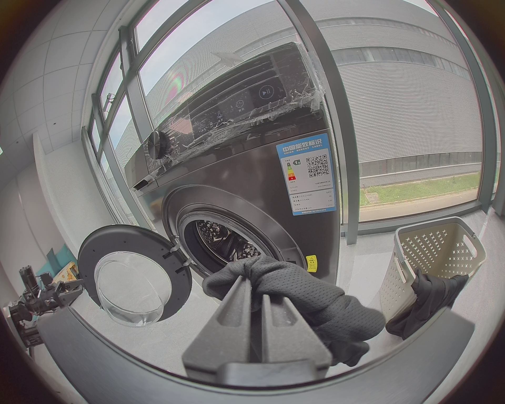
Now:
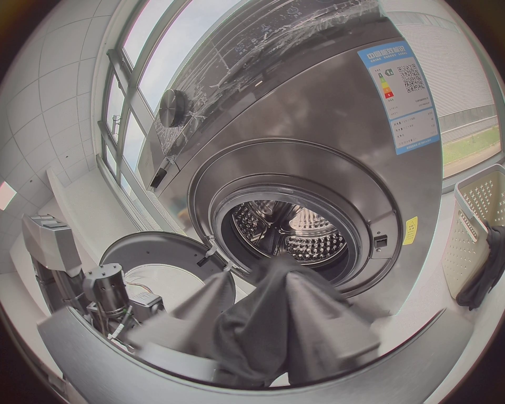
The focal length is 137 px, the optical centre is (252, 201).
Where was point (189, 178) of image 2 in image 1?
[164, 193]
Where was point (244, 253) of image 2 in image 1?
[202, 254]
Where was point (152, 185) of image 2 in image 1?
[135, 187]
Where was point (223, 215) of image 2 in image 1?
[186, 223]
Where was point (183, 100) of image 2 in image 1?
[165, 141]
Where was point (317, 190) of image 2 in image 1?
[245, 224]
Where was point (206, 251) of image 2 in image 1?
[171, 247]
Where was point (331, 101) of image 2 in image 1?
[253, 177]
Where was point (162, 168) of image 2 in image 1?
[146, 180]
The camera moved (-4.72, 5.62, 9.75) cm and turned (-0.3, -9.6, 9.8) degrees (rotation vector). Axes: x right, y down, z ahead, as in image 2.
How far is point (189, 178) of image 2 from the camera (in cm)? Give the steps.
Match in image 1: (164, 193)
Lens distortion: too large to triangulate
Depth ≈ 24.8 cm
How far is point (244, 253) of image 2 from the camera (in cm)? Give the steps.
Match in image 1: (202, 254)
Lens distortion: small
Corrected for the turn = (202, 254) rotated by (0.3, 9.6, -9.8) degrees = (236, 257)
Parallax in x = 236 − 244 = -8 px, too small to triangulate
Depth ≈ 39.8 cm
